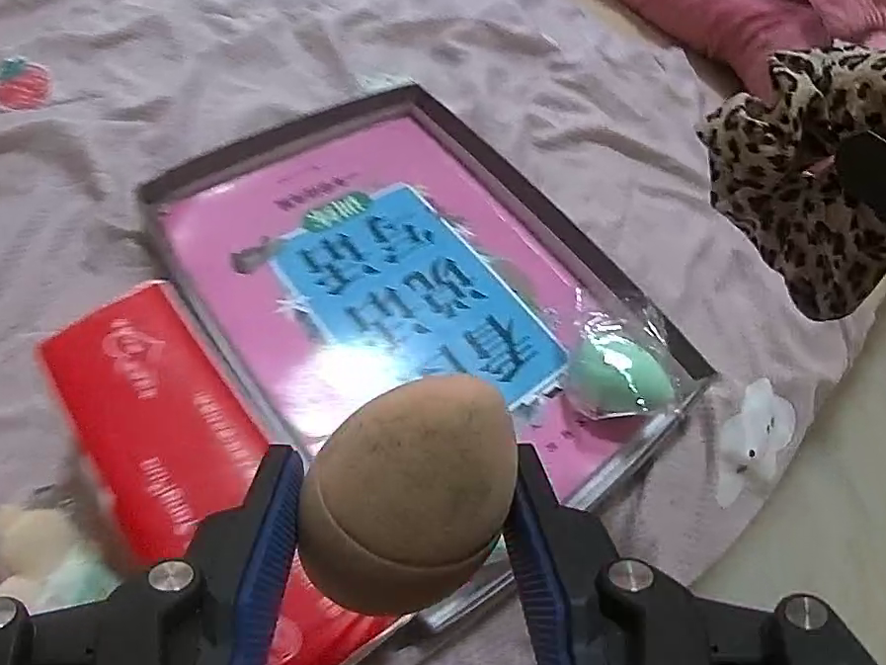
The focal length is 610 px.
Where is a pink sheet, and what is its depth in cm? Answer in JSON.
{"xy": [214, 23], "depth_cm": 49.7}
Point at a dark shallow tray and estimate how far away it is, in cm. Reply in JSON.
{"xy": [319, 126], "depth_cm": 41.9}
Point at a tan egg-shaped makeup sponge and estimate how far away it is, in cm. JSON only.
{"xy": [407, 489], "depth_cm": 9.6}
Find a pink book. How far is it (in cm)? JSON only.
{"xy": [412, 280], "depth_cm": 37.1}
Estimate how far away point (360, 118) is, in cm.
43.5
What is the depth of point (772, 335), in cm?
38.5
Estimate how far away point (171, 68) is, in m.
0.458
